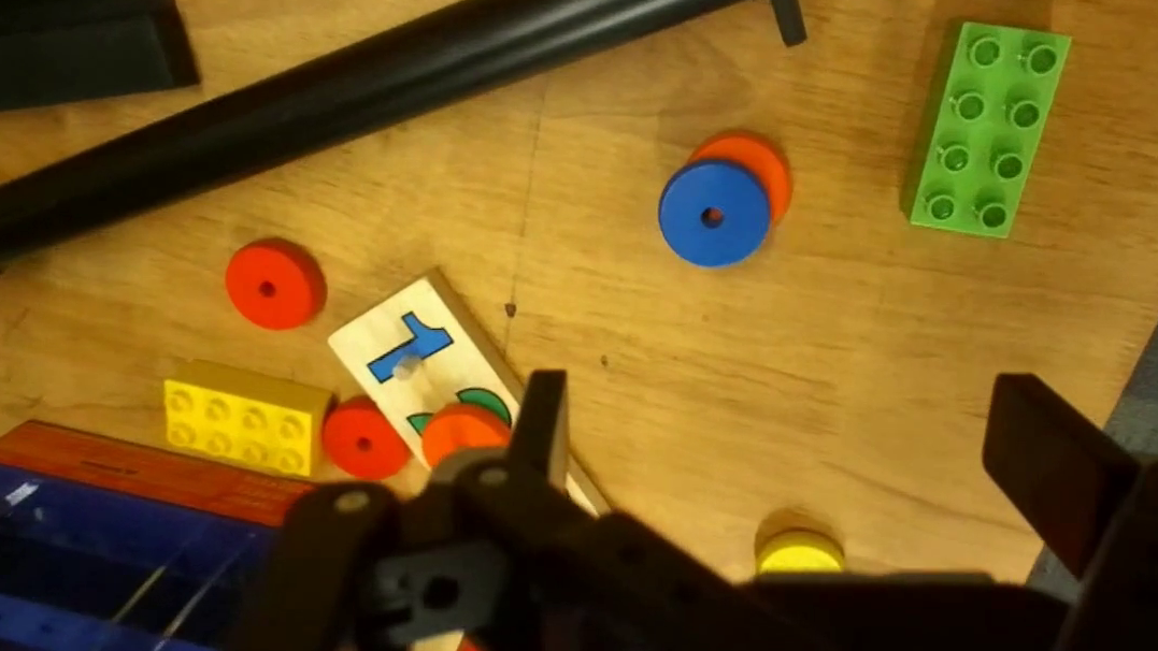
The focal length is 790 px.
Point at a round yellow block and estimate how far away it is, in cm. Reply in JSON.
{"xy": [799, 550], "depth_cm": 32.1}
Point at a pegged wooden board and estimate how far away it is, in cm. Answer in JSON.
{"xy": [417, 332], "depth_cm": 30.8}
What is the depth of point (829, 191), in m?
0.27
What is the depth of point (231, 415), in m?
0.33
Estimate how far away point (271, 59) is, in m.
0.29
